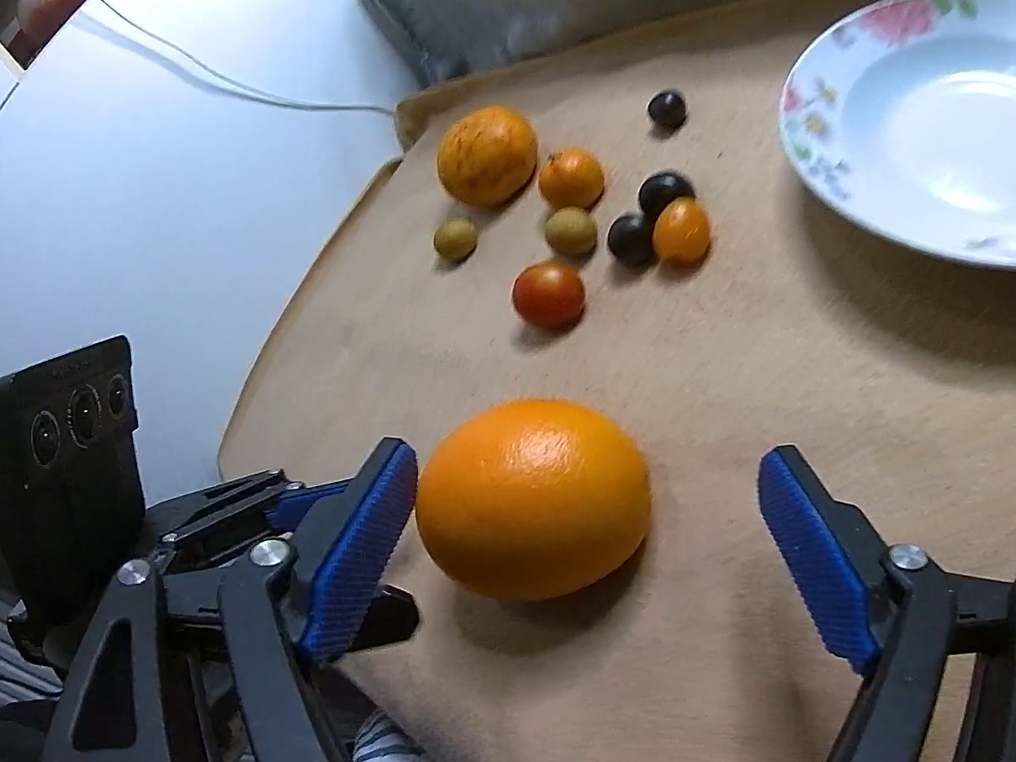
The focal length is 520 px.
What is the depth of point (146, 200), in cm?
32.1
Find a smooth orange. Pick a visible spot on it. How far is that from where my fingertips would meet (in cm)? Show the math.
Where the fingertips would meet: pixel (587, 454), depth ≈ 12.9 cm
Smooth orange: pixel (488, 150), depth ≈ 30.9 cm
Forward = object depth - fingertip depth = 30.9 - 12.9 = 18.0 cm
Right of the fingertips ≈ -6.0 cm
Down from the fingertips ≈ -13.7 cm
Total distance = sqrt(forward^2 + right^2 + down^2) = sqrt(18.0^2 + (-6.0)^2 + (-13.7)^2) = 23.4 cm
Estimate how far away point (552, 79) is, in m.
0.401
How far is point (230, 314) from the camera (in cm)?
39.7
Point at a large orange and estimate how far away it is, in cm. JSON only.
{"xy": [535, 495], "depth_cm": 13.1}
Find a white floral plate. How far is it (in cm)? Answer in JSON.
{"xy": [988, 128], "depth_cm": 15.9}
